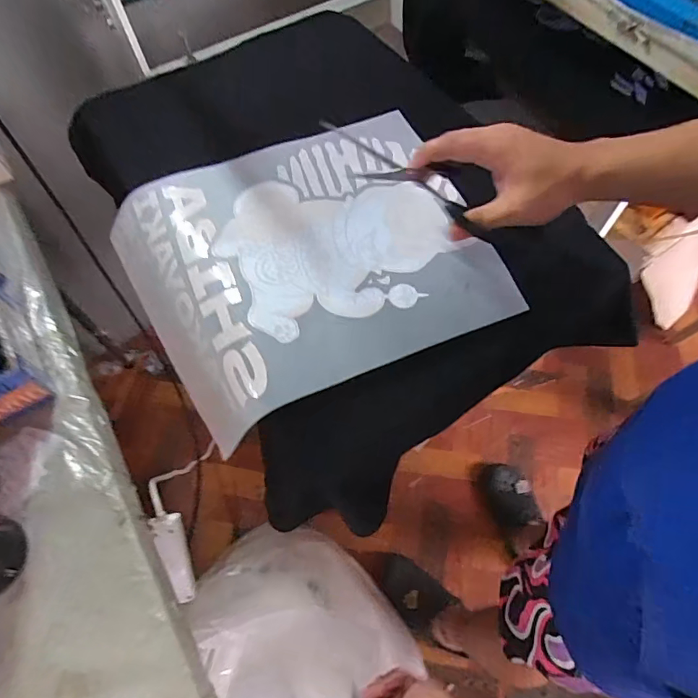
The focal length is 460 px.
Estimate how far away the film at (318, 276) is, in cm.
50.3
